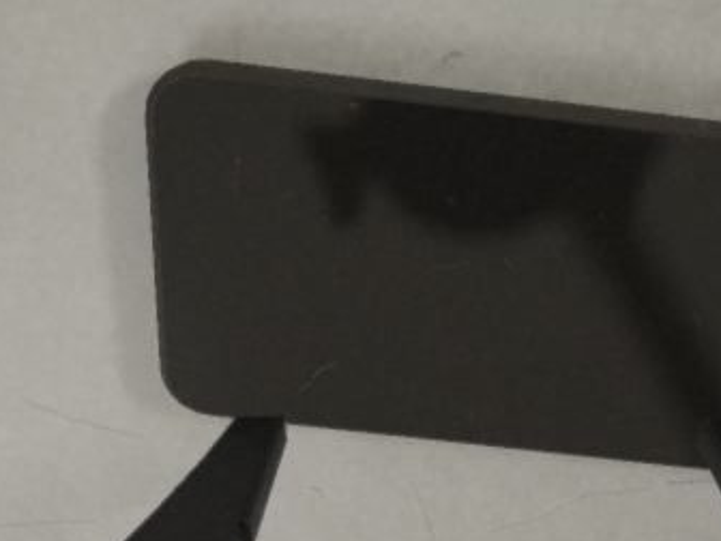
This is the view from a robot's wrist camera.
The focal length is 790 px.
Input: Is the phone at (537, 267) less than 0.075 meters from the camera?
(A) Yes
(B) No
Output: B
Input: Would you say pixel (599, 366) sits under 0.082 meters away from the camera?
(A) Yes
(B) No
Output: B
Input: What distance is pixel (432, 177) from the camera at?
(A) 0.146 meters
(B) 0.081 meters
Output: A
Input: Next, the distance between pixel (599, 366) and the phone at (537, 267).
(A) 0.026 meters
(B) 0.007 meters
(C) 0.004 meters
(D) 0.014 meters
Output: A
